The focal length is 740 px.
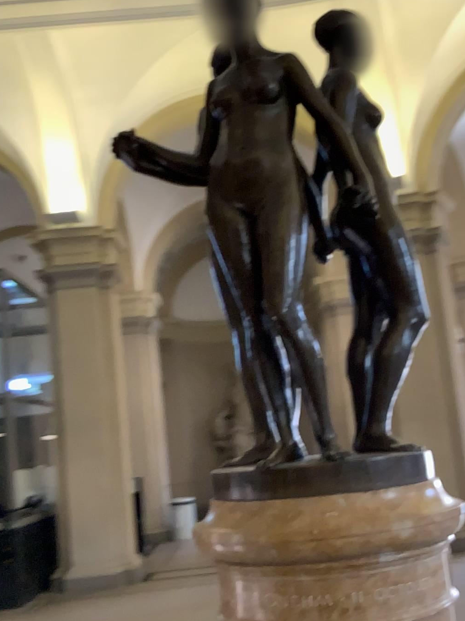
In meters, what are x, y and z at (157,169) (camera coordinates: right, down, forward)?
(-0.15, -0.29, 1.56)

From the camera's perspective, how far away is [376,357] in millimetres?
1508

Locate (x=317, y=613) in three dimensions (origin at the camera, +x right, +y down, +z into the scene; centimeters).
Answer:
(14, 52, 126)

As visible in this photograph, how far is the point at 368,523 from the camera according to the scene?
125 centimetres

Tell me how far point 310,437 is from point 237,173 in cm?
52

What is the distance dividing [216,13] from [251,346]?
0.67m

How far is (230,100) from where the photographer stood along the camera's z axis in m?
1.48

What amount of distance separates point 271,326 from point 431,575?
1.76 ft

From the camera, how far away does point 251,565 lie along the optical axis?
1.32m

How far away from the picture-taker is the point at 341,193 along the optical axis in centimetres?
153

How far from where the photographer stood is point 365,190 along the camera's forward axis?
4.97ft

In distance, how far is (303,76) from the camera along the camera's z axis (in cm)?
148

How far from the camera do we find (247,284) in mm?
1429

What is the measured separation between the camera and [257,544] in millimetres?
1282

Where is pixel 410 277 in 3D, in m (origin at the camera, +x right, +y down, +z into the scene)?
(0.36, -0.07, 1.51)

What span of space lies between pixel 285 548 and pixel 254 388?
37cm
